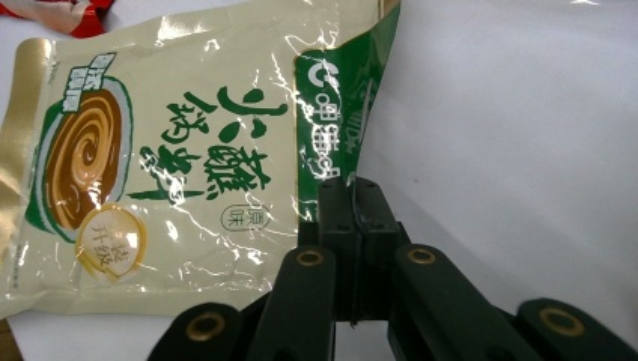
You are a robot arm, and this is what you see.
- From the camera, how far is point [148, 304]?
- 11.6 cm.
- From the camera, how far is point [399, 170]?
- 11.3 cm.
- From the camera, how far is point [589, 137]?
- 10.3 cm.
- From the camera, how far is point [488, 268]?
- 9.9 cm.
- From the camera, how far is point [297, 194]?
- 11.5 cm.
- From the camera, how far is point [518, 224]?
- 10.1 cm.
